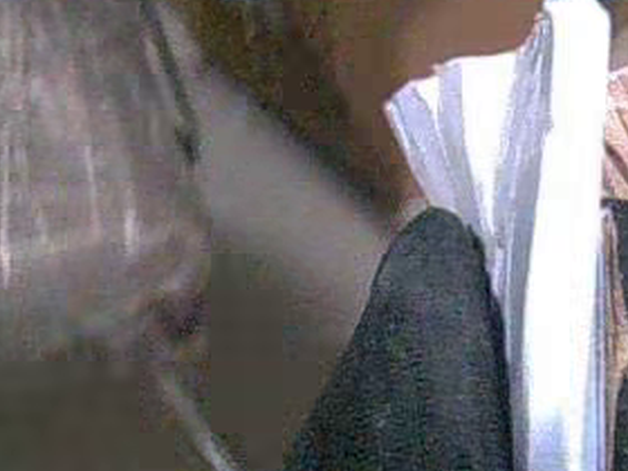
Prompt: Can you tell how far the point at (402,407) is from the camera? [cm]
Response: 6.6 cm

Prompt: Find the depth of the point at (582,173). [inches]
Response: 3.0 in

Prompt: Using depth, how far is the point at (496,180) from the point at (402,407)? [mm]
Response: 32 mm

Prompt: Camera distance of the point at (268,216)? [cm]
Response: 83.6 cm

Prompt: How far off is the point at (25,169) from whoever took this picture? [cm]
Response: 37.3 cm

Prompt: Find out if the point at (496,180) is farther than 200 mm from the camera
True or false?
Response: false

